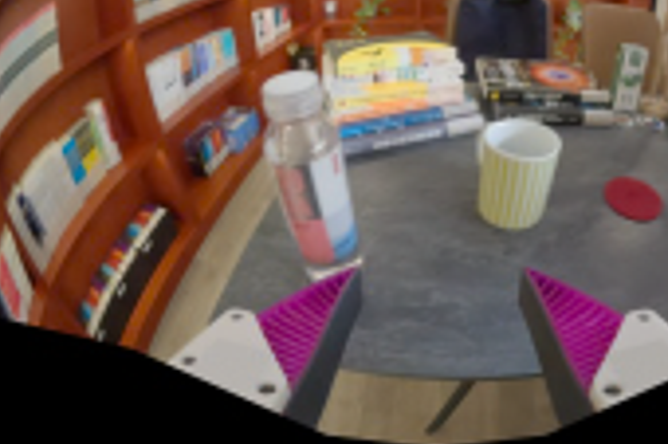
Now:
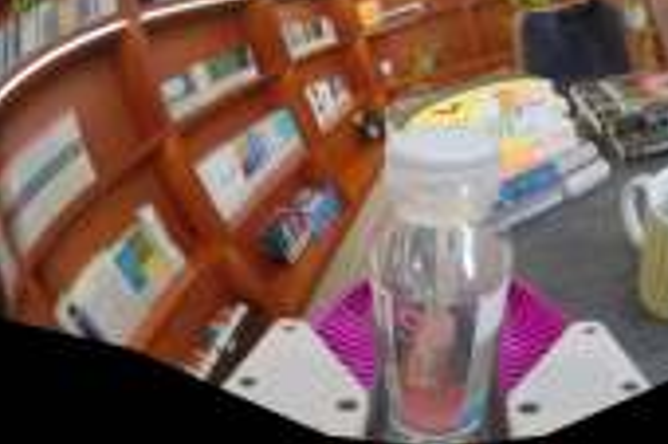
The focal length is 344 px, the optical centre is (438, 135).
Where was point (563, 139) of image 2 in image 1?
[452, 93]
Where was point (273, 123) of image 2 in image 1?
[217, 39]
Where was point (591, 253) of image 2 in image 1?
[451, 173]
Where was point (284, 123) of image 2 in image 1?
[227, 41]
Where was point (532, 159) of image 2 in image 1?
[425, 101]
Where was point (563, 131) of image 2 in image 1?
[454, 87]
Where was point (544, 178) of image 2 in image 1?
[431, 117]
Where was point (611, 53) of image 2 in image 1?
[531, 41]
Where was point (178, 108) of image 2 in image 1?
[141, 11]
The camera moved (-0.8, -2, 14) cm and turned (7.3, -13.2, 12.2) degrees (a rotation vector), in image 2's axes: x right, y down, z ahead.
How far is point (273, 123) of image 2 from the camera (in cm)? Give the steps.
Same point in image 1: (217, 39)
Lens distortion: too large to triangulate
Depth ≈ 162.4 cm
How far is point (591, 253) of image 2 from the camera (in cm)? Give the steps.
Same point in image 1: (451, 173)
Lens distortion: too large to triangulate
Depth ≈ 28.1 cm
